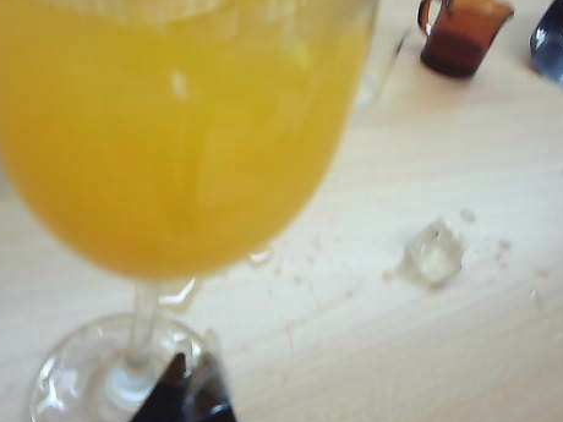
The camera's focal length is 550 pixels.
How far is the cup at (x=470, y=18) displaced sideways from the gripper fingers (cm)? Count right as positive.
+19
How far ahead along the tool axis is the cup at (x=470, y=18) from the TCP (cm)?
39
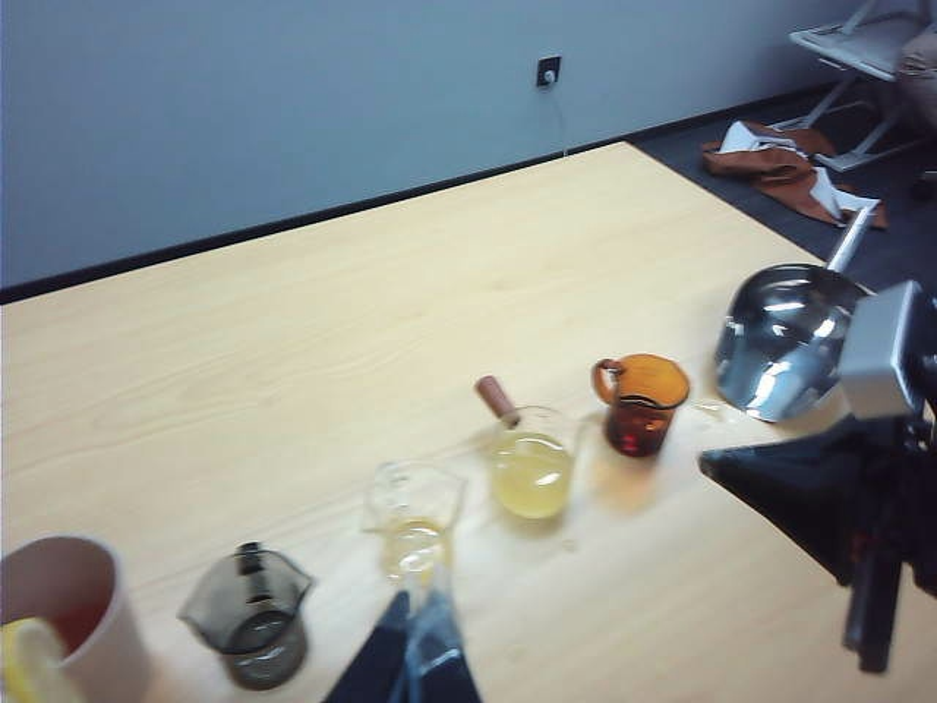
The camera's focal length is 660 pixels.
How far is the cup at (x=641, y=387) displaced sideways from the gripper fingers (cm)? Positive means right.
+13
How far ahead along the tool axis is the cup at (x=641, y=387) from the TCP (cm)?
37
